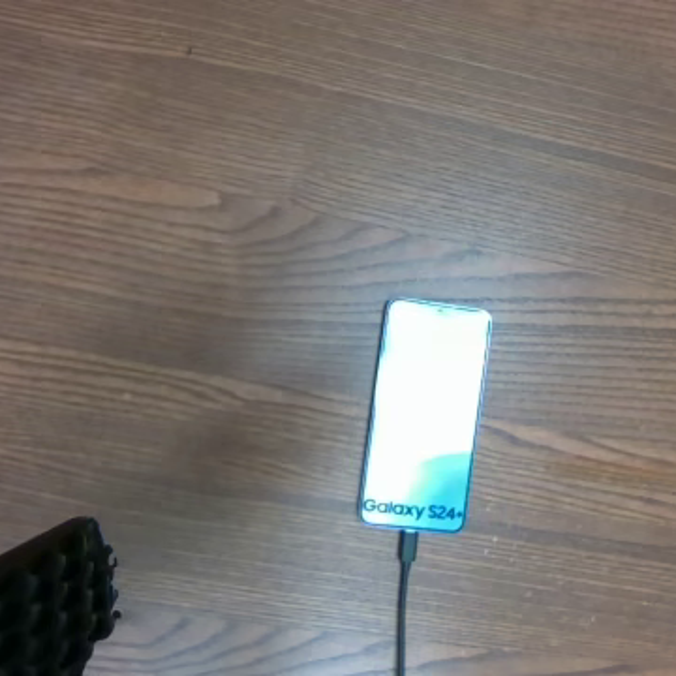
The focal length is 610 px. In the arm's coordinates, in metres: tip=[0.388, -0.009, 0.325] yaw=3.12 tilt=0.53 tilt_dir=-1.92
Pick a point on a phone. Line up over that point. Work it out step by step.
Phone: pixel (429, 391)
Where the gripper would land: (314, 408)
Gap right in the image ≈ 0.079 m
Gap up in the image ≈ 0.012 m
Image right, in the arm's axes = (cos(yaw), sin(yaw)) = (cos(3.12), sin(3.12)) = (-1.000, 0.022)
Image up, in the arm's axes = (-sin(yaw), cos(yaw)) = (-0.022, -1.000)
Move = gap right × image right + gap up × image up = 0.079 × (-1.000, 0.022) + 0.012 × (-0.022, -1.000) = (-0.079, -0.010) m
New position = tip + move = (0.388, -0.009) + (-0.079, -0.010) = (0.309, -0.019) m
Length of the move = √((-0.079)² + (-0.010)²) = 0.080 m
Lined up to begin with (within 0.02 m)? 0.080 ≥ 0.02, so no
